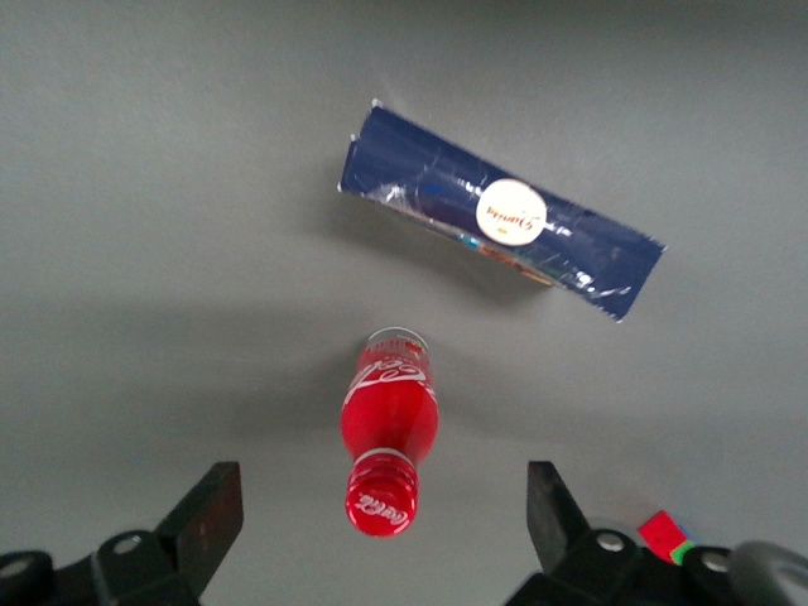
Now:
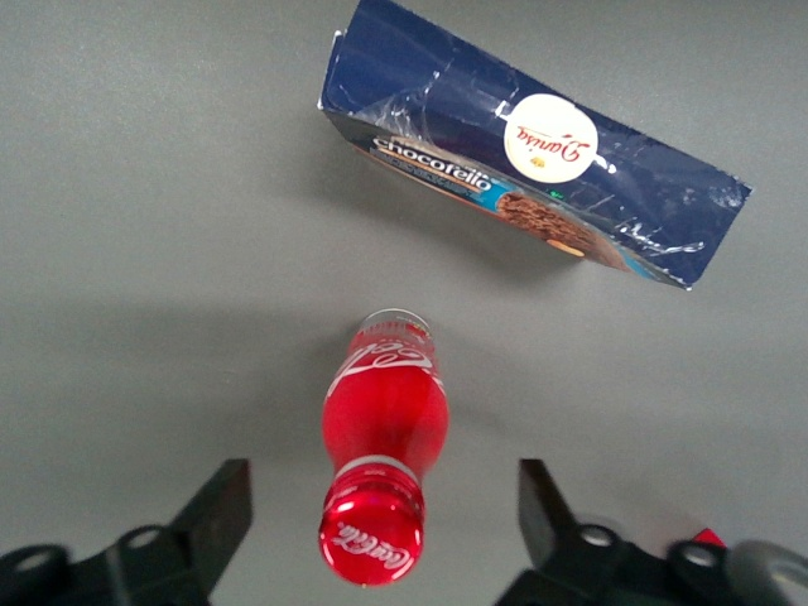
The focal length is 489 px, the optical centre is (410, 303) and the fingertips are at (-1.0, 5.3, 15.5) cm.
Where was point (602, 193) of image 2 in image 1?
[550, 253]
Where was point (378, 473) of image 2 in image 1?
[385, 460]
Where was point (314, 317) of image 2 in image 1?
[328, 333]
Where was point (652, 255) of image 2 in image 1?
[590, 297]
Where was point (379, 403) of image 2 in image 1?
[384, 409]
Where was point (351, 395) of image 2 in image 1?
[363, 403]
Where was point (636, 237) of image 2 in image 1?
[577, 284]
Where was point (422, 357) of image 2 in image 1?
[417, 372]
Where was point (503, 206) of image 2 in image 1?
[482, 248]
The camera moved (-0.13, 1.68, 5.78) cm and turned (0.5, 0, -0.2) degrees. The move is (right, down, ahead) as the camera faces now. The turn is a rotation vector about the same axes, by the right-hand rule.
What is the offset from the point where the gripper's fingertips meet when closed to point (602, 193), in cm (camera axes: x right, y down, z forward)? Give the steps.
Same point in image 1: (550, 253)
Lens distortion: small
With the camera's turn undone = (550, 253) rotated by (-0.5, 0, 0.2) degrees = (550, 258)
Disparity in y = 258 - 193 = 65 px
Pixels from centre = 258 - 303 = -45 px
Depth = (focal length × move down - pixels from centre × move ahead) / disparity = (489 × 1.68 - (-45) × 5.78) / 65 = (821.52 - (-260.1)) / 65 = 1081.62 / 65 = 16.6 cm
Right of the camera = (x - centre x) × depth / focal length = (602 - 410) × 16.6 / 489 = 6.5 cm
Down from the camera = (y - centre y) × depth / focal length = (193 - 303) × 16.6 / 489 = -3.7 cm
Offset = (right, down, depth) - fingertips = (6.5, -3.7, 16.6) - (-1.0, 5.3, 15.5) = (7.5, -9.0, 1.1) cm
Between the fingers? no
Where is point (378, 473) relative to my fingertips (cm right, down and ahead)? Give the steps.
Same point in image 1: (385, 460)
Lens distortion: small
With the camera's turn undone = (385, 460) rotated by (-0.5, 0, 0.2) degrees = (384, 465)
Disparity in y = 465 - 473 = -8 px, too small to triangulate
Estimated depth ≈ 13.5 cm
Right of the camera = (x - centre x) × depth / focal length = (378 - 410) × 13.5 / 489 = -0.9 cm
Down from the camera = (y - centre y) × depth / focal length = (473 - 303) × 13.5 / 489 = 4.7 cm
Offset = (right, down, depth) - fingertips = (-0.9, 4.7, 13.5) - (-1.0, 5.3, 15.5) = (0.1, -0.6, -2.0) cm
Between the fingers? yes
